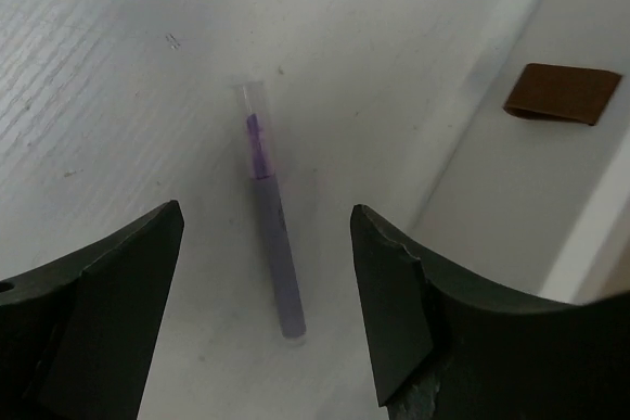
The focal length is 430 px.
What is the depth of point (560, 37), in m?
0.18
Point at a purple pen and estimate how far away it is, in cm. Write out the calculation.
Pixel: (257, 122)
Endpoints: (248, 82), (293, 338)
Apparent span = √((293 - 248)² + (338 - 82)²) = 260 px
True span ≈ 11.4 cm
Distance from the camera = focal length · true span / apparent span = 430 · 11.4 / 260 = 18.9 cm
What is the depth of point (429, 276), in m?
0.08
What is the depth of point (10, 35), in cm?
15.2
